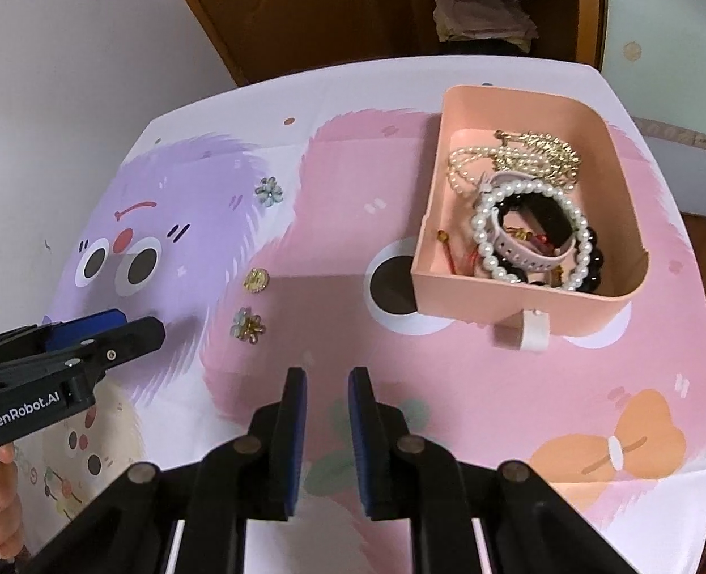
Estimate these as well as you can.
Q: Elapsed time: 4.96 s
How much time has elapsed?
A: 4.96 s
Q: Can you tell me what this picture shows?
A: A robot gripper reaches over a table covered with a cartoon-patterned cloth, where a few small ornaments lie near an open box of jewellery.
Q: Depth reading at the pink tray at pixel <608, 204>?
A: roughly 18.3 cm
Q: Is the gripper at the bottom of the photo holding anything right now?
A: No, its two jaws are open and there is nothing between them.
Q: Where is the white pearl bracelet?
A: Inside the peach-pink box
